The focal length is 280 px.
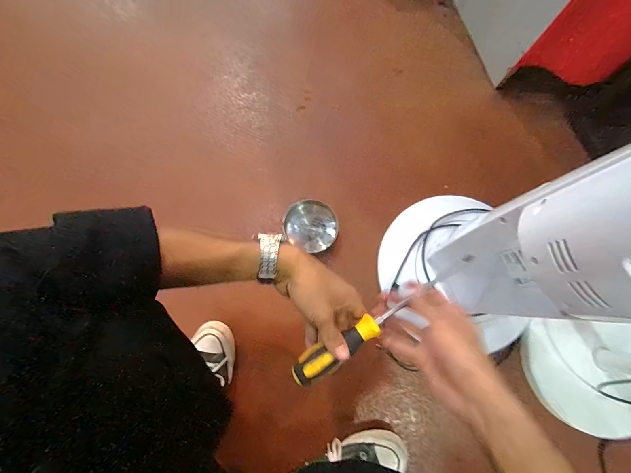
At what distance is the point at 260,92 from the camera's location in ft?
2.382

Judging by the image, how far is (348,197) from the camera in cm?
68.8

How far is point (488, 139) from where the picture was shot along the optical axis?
0.688m

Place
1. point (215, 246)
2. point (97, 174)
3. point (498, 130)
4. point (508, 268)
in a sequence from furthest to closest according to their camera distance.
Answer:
point (498, 130) > point (97, 174) > point (508, 268) > point (215, 246)

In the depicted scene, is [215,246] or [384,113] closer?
[215,246]

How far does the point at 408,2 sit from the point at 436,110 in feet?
1.105

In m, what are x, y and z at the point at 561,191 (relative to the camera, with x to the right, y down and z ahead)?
(0.259, -0.047, 0.295)

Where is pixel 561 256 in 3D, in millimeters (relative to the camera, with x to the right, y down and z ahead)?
(240, 20, 275)

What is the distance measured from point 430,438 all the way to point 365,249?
0.397 meters

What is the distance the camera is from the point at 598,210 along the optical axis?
25.2 centimetres

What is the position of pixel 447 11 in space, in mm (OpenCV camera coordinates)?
(365, -621, 775)

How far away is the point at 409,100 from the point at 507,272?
0.502m

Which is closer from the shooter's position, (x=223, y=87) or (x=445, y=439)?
(x=445, y=439)

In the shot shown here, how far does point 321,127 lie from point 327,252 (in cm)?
32.5

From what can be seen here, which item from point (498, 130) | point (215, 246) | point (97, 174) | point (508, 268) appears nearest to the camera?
point (215, 246)

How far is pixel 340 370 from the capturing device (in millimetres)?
599

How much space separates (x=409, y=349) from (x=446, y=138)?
590 millimetres

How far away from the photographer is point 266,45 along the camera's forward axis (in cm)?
74.8

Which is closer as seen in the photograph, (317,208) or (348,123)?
(317,208)

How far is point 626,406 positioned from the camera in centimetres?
56.9

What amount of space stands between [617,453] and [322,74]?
1036mm

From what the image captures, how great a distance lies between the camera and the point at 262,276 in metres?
0.289

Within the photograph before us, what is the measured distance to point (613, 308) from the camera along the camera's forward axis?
25.5 centimetres
